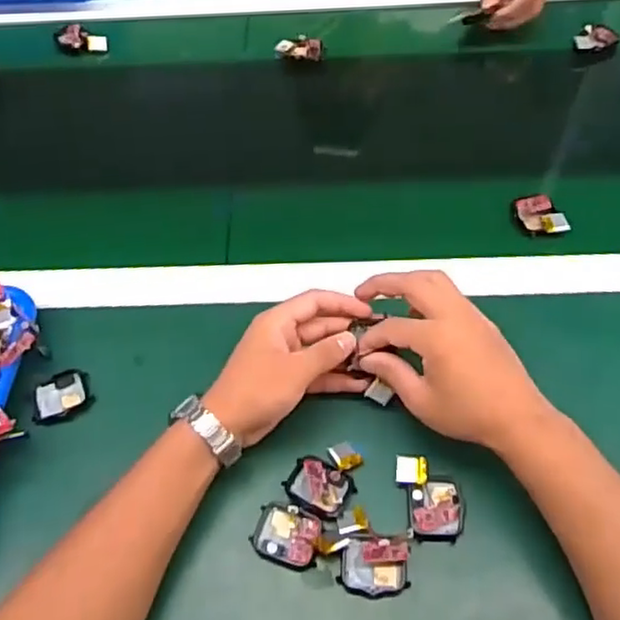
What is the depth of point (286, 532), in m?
0.46
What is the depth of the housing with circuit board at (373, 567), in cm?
44.4
